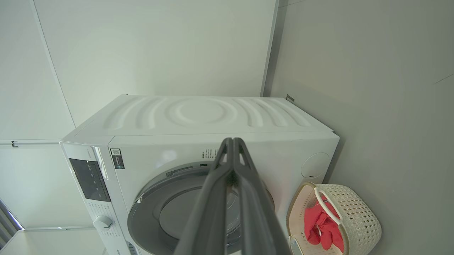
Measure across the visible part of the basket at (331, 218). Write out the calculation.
Real size ~ 27.6 cm
Edges: (286, 218), (376, 218)
Size in the image = 376 - 286 = 90 px
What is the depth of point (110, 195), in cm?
51.9
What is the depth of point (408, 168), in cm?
37.2
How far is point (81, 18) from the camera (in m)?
0.752
